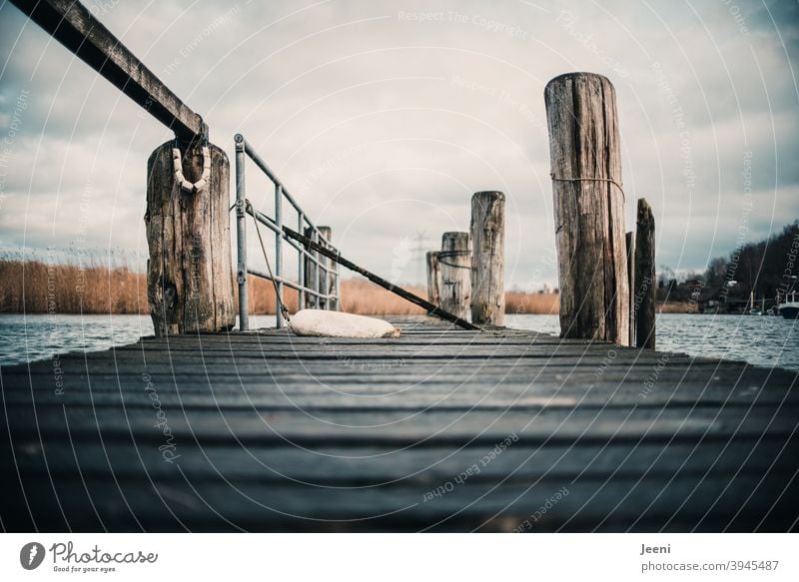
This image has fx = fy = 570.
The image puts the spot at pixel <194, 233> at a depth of 2.64 metres.
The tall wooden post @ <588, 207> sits 2.60 metres from the camera.
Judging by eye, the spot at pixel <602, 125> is 2.63 metres from the camera.
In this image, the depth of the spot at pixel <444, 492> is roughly 1.13 metres.
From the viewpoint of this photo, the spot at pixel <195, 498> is 1.12 metres away.
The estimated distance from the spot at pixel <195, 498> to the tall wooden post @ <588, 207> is 2.10 metres.
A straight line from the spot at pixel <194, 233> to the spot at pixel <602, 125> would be 1.95 metres long.
